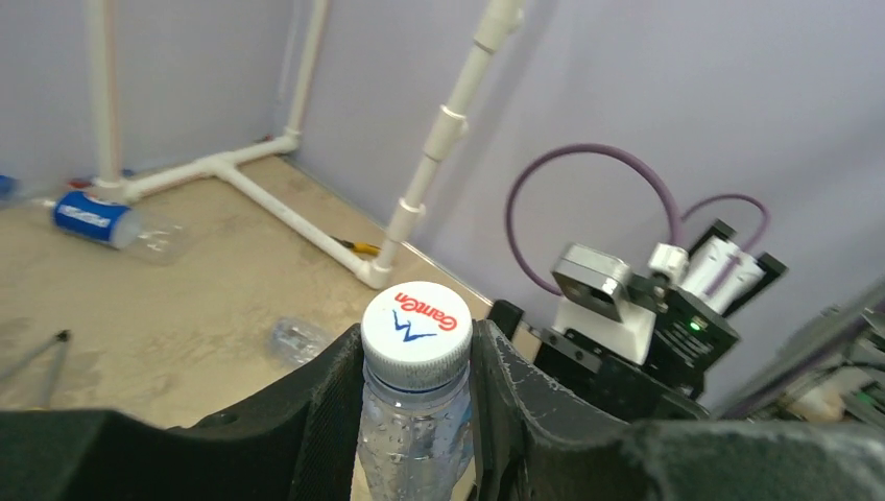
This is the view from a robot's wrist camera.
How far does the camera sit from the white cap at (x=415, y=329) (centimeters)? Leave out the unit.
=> 12.3
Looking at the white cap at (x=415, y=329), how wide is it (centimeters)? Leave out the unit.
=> 3.0
